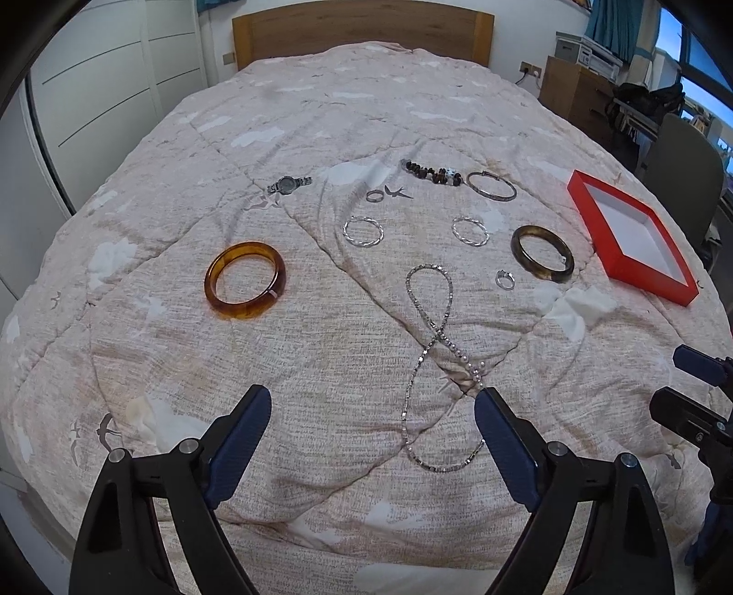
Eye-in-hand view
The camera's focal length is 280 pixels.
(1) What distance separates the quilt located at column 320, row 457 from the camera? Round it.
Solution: ~0.16 m
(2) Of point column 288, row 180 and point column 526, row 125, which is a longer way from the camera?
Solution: Point column 526, row 125
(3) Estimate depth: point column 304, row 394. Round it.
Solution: ~0.18 m
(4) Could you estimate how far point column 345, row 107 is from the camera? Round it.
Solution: ~0.52 m
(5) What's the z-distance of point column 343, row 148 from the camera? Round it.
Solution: ~0.36 m
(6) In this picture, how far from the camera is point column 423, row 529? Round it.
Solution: ~0.13 m
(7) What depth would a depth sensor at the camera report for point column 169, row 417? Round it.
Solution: ~0.16 m
